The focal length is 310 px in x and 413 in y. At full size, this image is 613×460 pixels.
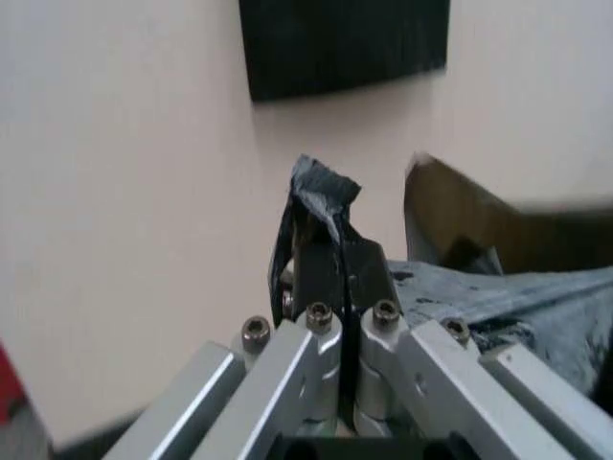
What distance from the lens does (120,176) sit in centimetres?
41.7

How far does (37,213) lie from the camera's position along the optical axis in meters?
0.40

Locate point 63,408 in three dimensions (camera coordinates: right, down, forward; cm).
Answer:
(-38.5, 21.2, 49.0)

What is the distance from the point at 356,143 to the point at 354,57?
4.44 inches

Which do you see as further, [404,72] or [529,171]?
[529,171]

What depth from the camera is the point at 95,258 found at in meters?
0.44

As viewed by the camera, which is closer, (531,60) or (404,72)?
(404,72)

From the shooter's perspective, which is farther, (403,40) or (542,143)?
(542,143)

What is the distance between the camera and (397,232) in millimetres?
591

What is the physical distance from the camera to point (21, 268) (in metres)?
0.41

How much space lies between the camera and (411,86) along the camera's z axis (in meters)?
0.51

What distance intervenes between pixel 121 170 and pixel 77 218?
0.256 feet

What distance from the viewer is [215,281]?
1.663 ft

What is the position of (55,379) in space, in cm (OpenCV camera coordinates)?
(-38.4, 17.1, 47.2)

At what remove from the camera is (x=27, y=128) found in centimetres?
36.9

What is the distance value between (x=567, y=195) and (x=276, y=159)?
70.3cm

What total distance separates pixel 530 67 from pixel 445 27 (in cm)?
24.1

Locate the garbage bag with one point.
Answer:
(320, 192)
